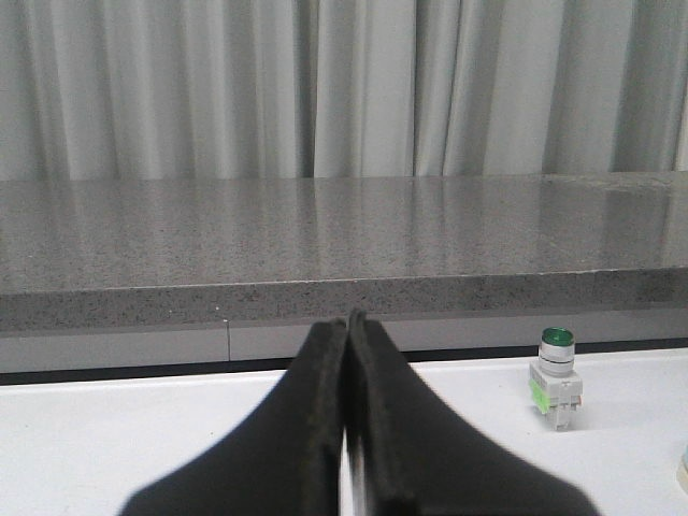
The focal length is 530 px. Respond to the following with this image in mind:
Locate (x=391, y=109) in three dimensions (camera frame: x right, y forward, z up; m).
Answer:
(0.100, 1.125, 0.266)

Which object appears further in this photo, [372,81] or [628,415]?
[372,81]

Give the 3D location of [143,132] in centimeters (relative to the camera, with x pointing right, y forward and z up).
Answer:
(-41.8, 110.0, 21.0)

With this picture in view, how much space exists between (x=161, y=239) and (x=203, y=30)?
0.580 metres

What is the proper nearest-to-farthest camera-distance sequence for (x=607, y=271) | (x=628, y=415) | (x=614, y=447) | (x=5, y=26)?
(x=614, y=447) → (x=628, y=415) → (x=607, y=271) → (x=5, y=26)

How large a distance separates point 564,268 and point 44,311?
0.515 m

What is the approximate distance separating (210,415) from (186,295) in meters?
0.114

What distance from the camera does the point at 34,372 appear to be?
523 millimetres

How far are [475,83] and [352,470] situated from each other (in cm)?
113.6

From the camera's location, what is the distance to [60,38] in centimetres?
102.9

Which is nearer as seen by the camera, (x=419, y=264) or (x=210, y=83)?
(x=419, y=264)

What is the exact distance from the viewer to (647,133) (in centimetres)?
122.0

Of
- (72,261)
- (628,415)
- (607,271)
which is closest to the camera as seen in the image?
(628,415)

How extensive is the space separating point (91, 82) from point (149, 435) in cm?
86.8

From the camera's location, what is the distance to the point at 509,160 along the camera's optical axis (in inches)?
47.75

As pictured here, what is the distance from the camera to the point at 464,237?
0.669 meters

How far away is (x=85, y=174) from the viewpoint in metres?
1.112

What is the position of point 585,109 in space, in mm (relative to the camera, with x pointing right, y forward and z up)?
(550, 1215, 286)

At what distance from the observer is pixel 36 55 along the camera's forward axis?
3.470 ft

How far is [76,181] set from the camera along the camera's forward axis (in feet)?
3.658

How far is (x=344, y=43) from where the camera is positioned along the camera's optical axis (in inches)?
43.10

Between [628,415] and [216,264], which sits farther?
[216,264]

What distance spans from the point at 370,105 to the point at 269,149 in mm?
239
